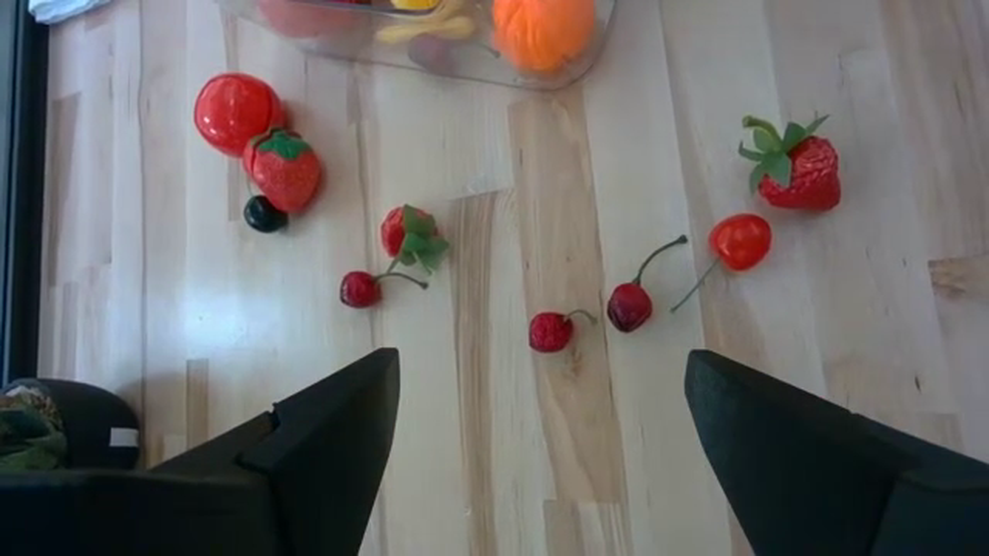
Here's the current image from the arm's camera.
is the round red toy tomato at pixel (234,113) left of the jaws
Yes or no? -> Yes
Give me the range from the camera to the round red toy tomato at pixel (234,113). -> Around 313 millimeters
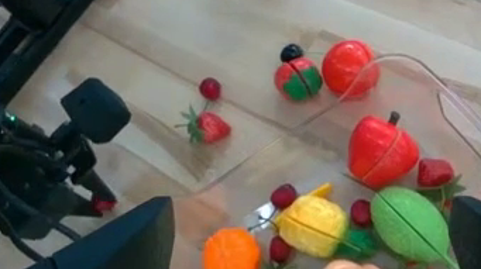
is the red apple left of the jaws
Yes or no? -> No
Give me the range from the camera to the red apple. -> Around 380 millimeters
